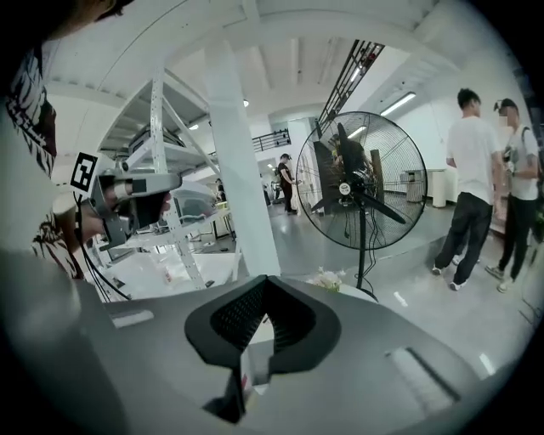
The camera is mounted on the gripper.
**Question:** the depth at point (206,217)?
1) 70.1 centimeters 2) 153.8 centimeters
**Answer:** 1

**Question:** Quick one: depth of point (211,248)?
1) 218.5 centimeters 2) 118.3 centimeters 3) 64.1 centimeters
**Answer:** 1

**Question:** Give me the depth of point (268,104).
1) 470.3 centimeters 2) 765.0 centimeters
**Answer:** 1

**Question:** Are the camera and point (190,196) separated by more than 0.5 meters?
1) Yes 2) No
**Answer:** 1

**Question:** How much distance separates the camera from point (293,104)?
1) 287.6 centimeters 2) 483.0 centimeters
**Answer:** 2

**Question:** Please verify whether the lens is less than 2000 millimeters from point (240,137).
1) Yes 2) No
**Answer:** 1

